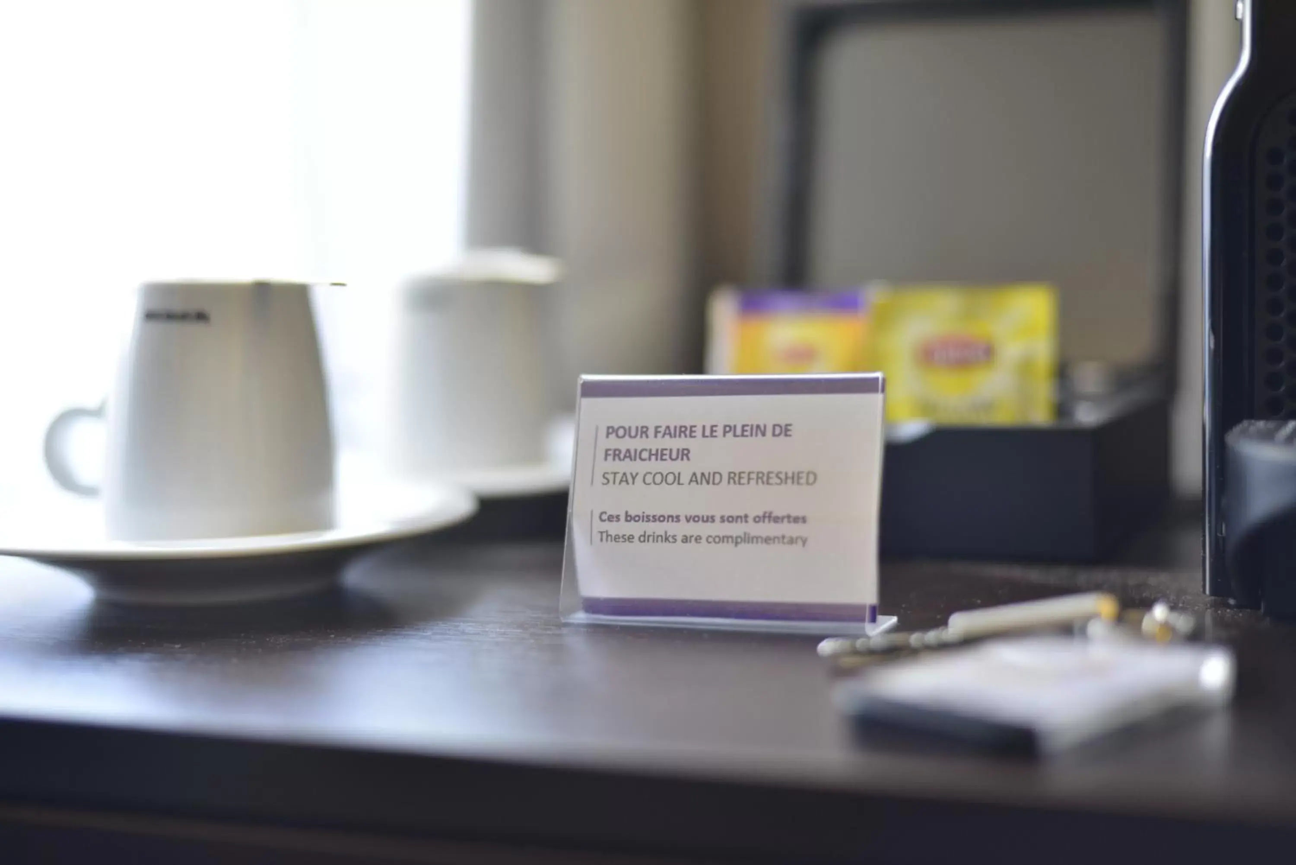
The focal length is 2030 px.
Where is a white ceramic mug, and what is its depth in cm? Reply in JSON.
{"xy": [211, 415], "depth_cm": 63.9}
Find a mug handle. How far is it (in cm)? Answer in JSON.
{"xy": [61, 449], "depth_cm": 69.0}
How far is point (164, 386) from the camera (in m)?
0.639
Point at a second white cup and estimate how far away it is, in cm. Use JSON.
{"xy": [472, 367], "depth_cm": 81.1}
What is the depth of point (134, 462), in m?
0.643
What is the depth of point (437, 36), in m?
1.072
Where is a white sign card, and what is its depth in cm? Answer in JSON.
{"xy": [725, 501], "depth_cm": 59.9}
